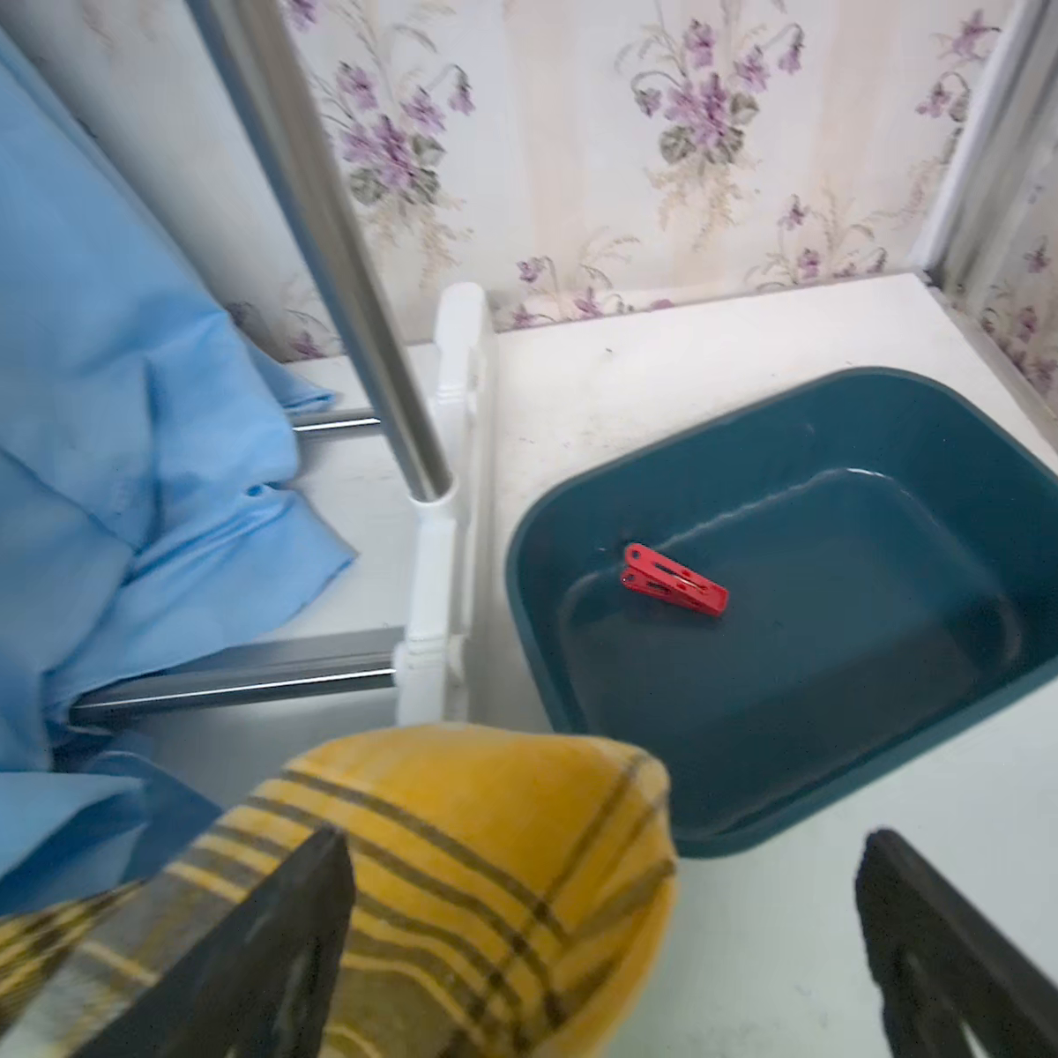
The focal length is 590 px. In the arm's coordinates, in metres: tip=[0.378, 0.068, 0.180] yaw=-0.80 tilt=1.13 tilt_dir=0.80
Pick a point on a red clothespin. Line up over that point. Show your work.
Red clothespin: at (651, 575)
Spot straight below the gripper: (626, 960)
Offset right in the picture ≈ 0.018 m
Offset up in the picture ≈ 0.149 m
Picture right, in the arm's axes = (cos(yaw), sin(yaw)) = (cos(-0.80), sin(-0.80)) = (0.697, -0.717)
Picture up, in the arm's axes = (-sin(yaw), cos(yaw)) = (0.717, 0.697)
Move = offset right × picture right + offset up × picture up = 0.018 × (0.697, -0.717) + 0.149 × (0.717, 0.697) = (0.119, 0.091) m
Goal = tip + move = (0.378, 0.068) + (0.119, 0.091) = (0.497, 0.159) m
Length of the move = √(0.119² + 0.091²) = 0.150 m
Lined up before moving (within 0.02 m)? 0.150 ≥ 0.02, so no
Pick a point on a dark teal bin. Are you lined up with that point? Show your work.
Dark teal bin: at (927, 578)
Spot straight below the gripper: (626, 960)
Offset right in the picture ≈ 0.163 m
Offset up in the picture ≈ 0.155 m
Picture right, in the arm's axes = (cos(yaw), sin(yaw)) = (cos(-0.80), sin(-0.80)) = (0.697, -0.717)
Picture up, in the arm's axes = (-sin(yaw), cos(yaw)) = (0.717, 0.697)
Move = offset right × picture right + offset up × picture up = 0.163 × (0.697, -0.717) + 0.155 × (0.717, 0.697) = (0.225, -0.009) m
Goal = tip + move = (0.378, 0.068) + (0.225, -0.009) = (0.603, 0.059) m
Length of the move = √(0.225² + (-0.009)²) = 0.225 m
Lined up (within 0.02 m)? 0.225 ≥ 0.02, so no
